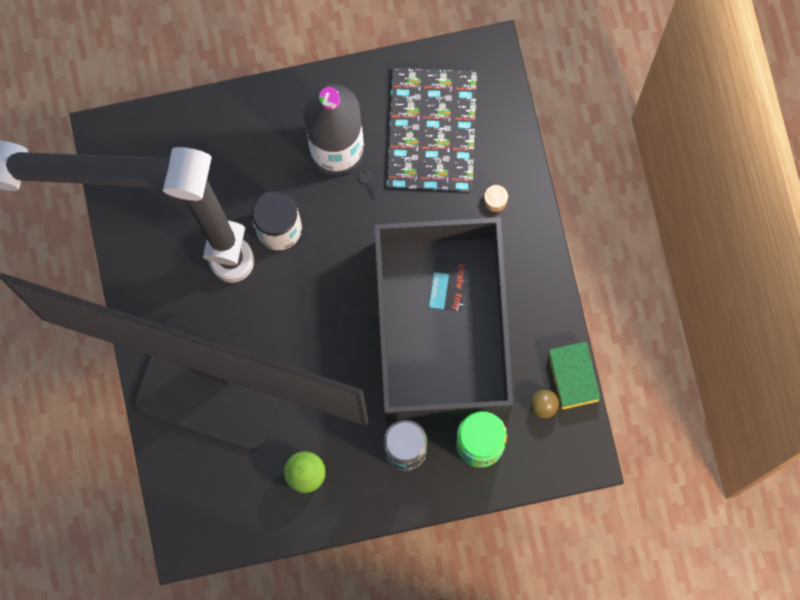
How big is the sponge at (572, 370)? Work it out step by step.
Real size ≈ 9.7 cm
Edge pixels: (567, 346), (581, 404)
Size in pixels = √((581 - 567)² + (404 - 346)²) = 60 px
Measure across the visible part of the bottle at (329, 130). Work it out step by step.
Real size ≈ 8.9 cm
Edge pixels: (307, 133), (361, 127)
Size in pixels = √((361 - 307)² + (133 - 127)²) = 54 px
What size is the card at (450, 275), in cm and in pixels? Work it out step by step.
Real size ≈ 8.3 cm
Edge pixels: (445, 308), (453, 258)
Size in pixels = √((453 - 445)² + (308 - 258)²) = 51 px
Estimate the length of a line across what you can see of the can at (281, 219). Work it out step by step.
Real size ≈ 7.1 cm
Edge pixels: (254, 226), (298, 215)
Size in pixels = √((298 - 254)² + (226 - 215)²) = 45 px
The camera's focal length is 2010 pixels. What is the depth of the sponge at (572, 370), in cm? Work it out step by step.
Depth = focal length × real size / size in pixels = 2010 × 9.7 / 60 = 324.9 cm
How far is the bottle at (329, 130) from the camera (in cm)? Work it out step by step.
Depth = focal length × real size / size in pixels = 2010 × 8.9 / 54 = 331.3 cm
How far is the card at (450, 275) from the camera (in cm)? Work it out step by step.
Depth = focal length × real size / size in pixels = 2010 × 8.3 / 51 = 327.1 cm
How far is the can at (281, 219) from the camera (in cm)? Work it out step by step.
Depth = focal length × real size / size in pixels = 2010 × 7.1 / 45 = 317.1 cm
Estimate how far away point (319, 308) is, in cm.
328.3
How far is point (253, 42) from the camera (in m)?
4.259
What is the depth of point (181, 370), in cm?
325.6
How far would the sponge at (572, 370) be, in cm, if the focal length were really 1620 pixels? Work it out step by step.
Depth = focal length × real size / size in pixels = 1620 × 9.7 / 60 = 261.9 cm
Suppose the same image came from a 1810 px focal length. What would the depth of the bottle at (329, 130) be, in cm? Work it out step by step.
Depth = focal length × real size / size in pixels = 1810 × 8.9 / 54 = 298.3 cm
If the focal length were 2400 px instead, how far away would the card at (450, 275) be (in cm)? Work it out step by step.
Depth = focal length × real size / size in pixels = 2400 × 8.3 / 51 = 390.6 cm
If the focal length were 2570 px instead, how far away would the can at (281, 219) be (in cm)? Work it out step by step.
Depth = focal length × real size / size in pixels = 2570 × 7.1 / 45 = 405.5 cm
